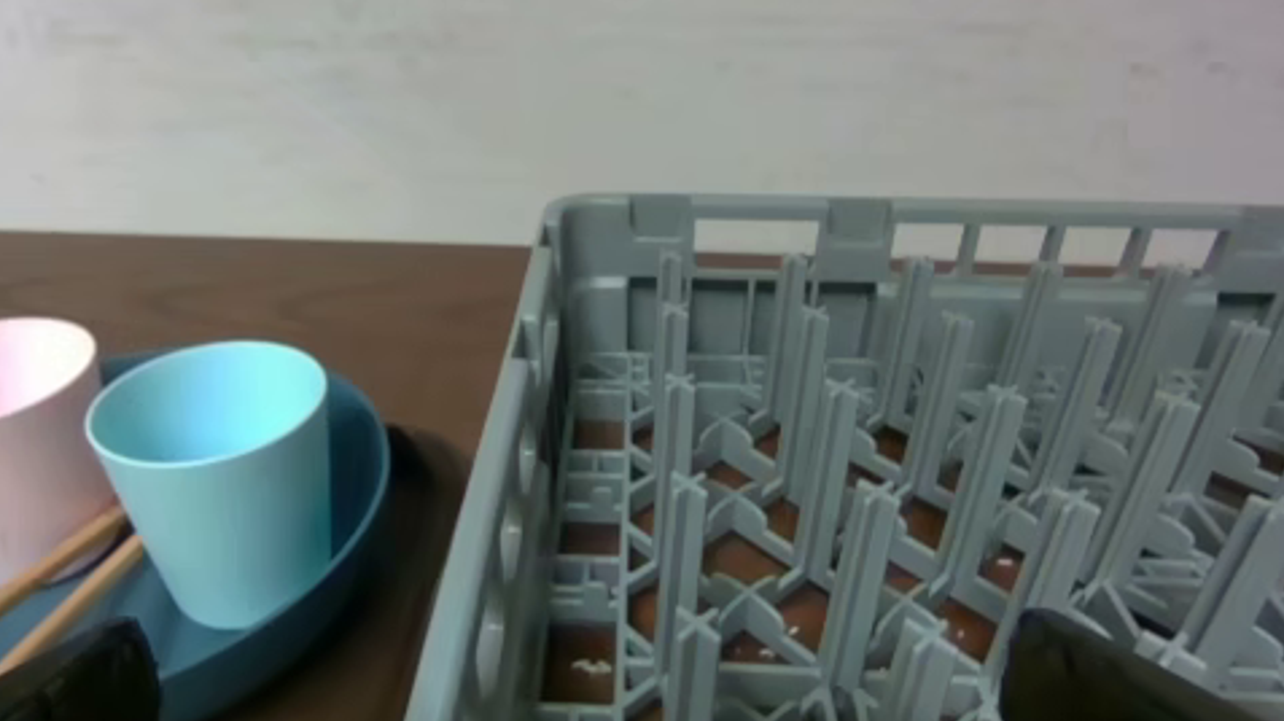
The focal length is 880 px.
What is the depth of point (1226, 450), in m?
0.349
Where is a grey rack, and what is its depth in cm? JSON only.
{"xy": [779, 620], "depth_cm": 29.4}
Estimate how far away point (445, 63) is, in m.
0.563
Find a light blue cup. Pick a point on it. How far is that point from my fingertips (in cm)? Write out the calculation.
Where the fingertips would meet: pixel (558, 691), depth ≈ 9.5 cm
Light blue cup: pixel (205, 426), depth ≈ 31.6 cm
Forward = object depth - fingertip depth = 31.6 - 9.5 = 22.1 cm
Right of the fingertips ≈ -12.8 cm
Down from the fingertips ≈ -1.4 cm
Total distance = √(forward² + right² + down²) = √(22.1² + (-12.8)² + (-1.4)²) = 25.6 cm
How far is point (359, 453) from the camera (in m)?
0.338
